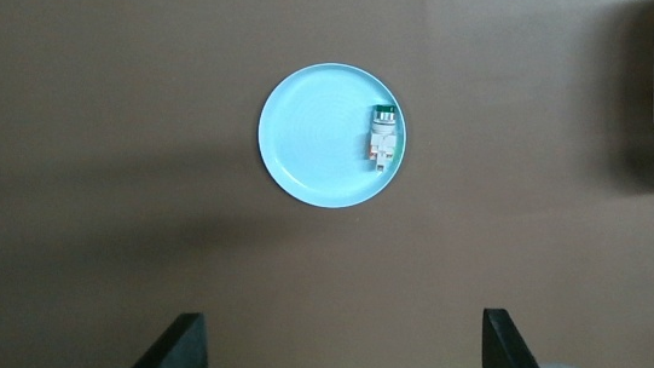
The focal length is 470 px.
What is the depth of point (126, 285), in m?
0.635
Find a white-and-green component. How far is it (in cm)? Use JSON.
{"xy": [385, 137], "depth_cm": 57.0}
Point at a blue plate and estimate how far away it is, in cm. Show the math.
Position in the image: (313, 153)
Edges: (258, 135), (406, 135)
Span in pixels = 406 - 258 = 148 px
Physical span ≈ 18.6 cm
Depth = focal length * physical span / span in pixels = 470 * 18.6 / 148 = 59.1 cm
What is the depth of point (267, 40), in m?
0.574
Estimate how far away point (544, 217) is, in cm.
62.8
